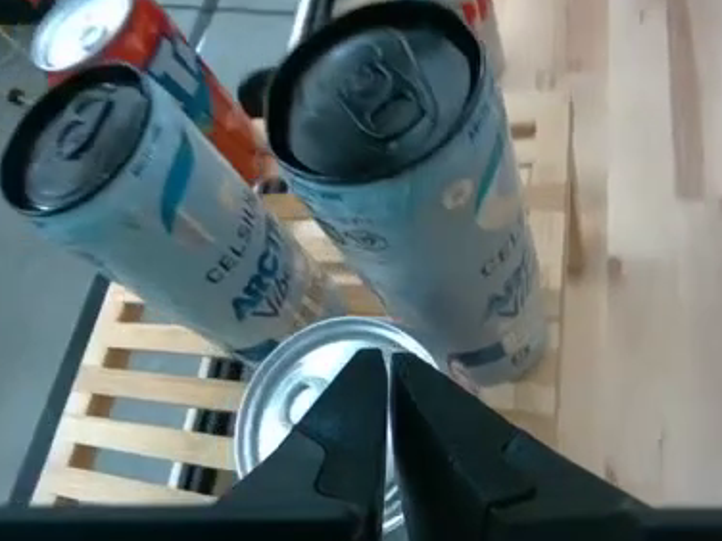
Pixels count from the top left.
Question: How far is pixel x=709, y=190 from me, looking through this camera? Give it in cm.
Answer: Around 44.0 cm.

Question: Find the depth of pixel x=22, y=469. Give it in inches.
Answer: Maybe 61.8 in.

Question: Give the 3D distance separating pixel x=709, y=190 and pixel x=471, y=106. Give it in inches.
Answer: 14.9 in

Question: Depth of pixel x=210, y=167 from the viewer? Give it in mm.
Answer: Somewhere near 191 mm.

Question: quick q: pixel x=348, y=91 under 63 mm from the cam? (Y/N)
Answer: N

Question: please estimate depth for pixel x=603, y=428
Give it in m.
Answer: I'd say 0.395 m.

